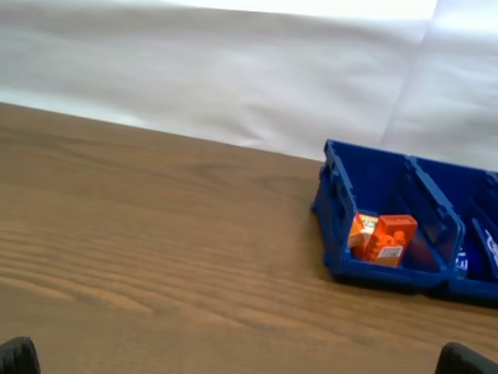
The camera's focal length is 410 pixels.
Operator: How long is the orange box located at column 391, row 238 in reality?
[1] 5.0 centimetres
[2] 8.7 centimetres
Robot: 1
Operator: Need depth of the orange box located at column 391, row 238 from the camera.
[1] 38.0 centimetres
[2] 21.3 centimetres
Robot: 1
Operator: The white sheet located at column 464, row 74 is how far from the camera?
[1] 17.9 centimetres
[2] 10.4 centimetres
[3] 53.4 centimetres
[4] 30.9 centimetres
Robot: 3
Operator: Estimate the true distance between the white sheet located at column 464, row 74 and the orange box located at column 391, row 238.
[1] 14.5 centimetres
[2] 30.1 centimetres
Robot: 2
